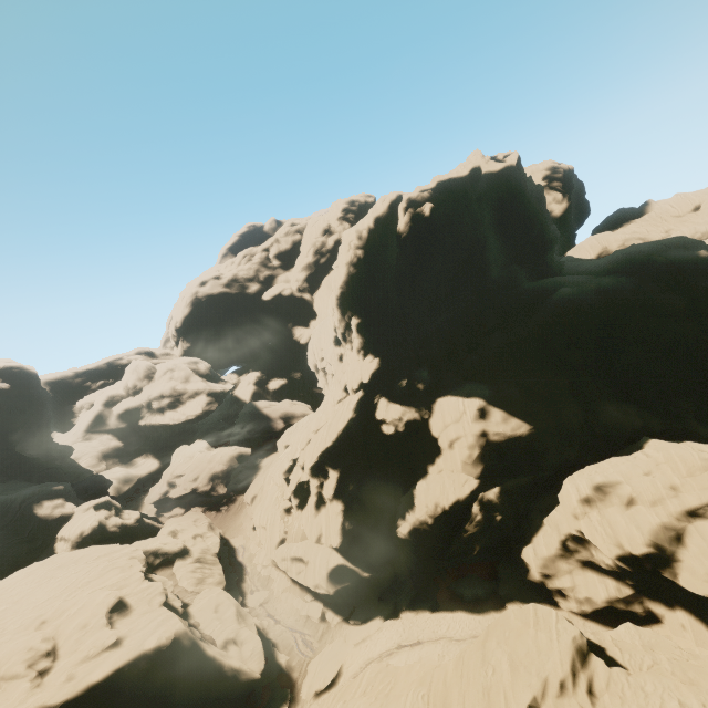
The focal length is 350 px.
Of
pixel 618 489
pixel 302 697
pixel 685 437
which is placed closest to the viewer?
pixel 618 489

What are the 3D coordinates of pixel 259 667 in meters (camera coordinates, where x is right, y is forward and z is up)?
(-8.36, 31.30, -27.73)

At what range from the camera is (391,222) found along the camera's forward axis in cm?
4225

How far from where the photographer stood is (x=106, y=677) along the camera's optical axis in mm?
25531

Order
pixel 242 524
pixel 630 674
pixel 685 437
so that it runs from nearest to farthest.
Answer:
1. pixel 630 674
2. pixel 685 437
3. pixel 242 524

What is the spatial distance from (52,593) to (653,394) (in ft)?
199

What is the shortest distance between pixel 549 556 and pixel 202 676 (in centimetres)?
3022

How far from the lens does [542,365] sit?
1622 inches

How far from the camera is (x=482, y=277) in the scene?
43625 millimetres

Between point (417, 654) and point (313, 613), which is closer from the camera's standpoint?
point (417, 654)

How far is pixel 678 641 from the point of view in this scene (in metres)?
24.9

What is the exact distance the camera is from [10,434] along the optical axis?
191 ft

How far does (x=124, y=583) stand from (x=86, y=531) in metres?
15.8

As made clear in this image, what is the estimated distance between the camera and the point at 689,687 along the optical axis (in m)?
13.2

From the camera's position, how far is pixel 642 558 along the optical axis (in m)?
24.3

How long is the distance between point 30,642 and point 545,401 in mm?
49737

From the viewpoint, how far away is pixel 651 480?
26.8 m

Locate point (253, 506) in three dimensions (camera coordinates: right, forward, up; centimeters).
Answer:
(-1569, 5547, -2383)

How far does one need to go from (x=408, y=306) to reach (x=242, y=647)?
129 feet

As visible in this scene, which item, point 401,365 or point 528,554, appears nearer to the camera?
point 528,554

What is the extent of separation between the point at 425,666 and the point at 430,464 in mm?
18814

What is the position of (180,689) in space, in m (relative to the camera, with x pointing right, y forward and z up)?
(-13.30, 27.20, -25.80)

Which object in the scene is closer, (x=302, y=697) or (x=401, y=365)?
(x=302, y=697)
